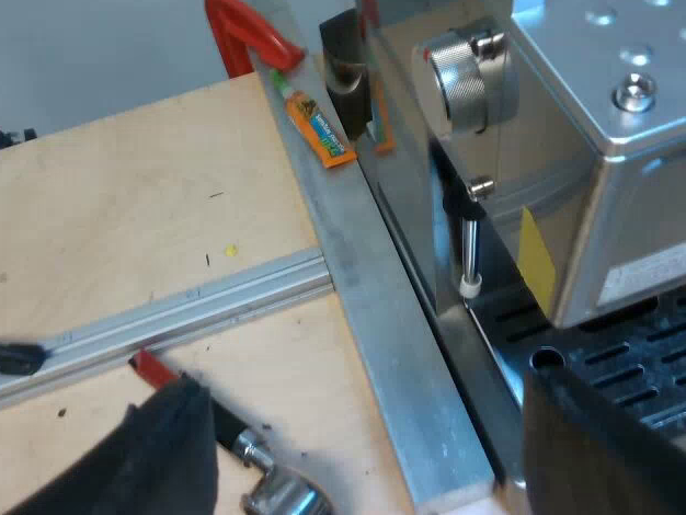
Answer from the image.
Operator: Is the wooden desk at column 125, row 213 nearer the camera than the espresso machine at column 607, row 158, or is it the reverse?
[A] the espresso machine [B] the wooden desk
Robot: A
Operator: Measure the straight-line distance from the aluminium rail at column 377, row 311 to the metal holder at column 281, row 498.
[A] 11.6 inches [B] 24.8 inches [C] 5.5 inches [D] 2.6 inches
Robot: C
Operator: Report the depth value at point column 604, row 344.
[A] 10.7 inches [B] 6.9 inches [C] 16.4 inches
Robot: C
